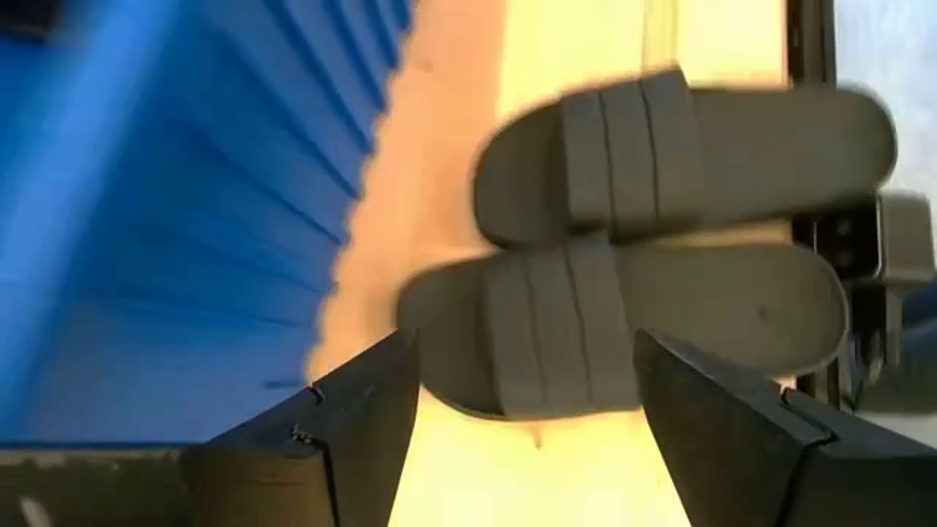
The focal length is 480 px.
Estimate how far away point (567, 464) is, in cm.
27.4
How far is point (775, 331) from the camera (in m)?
0.24
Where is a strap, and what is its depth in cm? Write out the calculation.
Position in the image: (668, 100)
Endpoints: (666, 72), (685, 223)
Size in pixels = sqrt((685 - 666)**2 + (223 - 72)**2) = 152 px
Physical size ~ 8.2 cm
Distance = focal length * physical size / size in pixels = 480 * 8.2 / 152 = 25.9 cm
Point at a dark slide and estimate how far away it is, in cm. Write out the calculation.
Position in the image: (649, 158)
Endpoints: (474, 182), (889, 117)
Size in pixels = sqrt((889 - 474)**2 + (182 - 117)**2) = 420 px
Physical size ~ 23.2 cm
Distance = focal length * physical size / size in pixels = 480 * 23.2 / 420 = 26.5 cm
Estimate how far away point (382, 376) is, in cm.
7.7
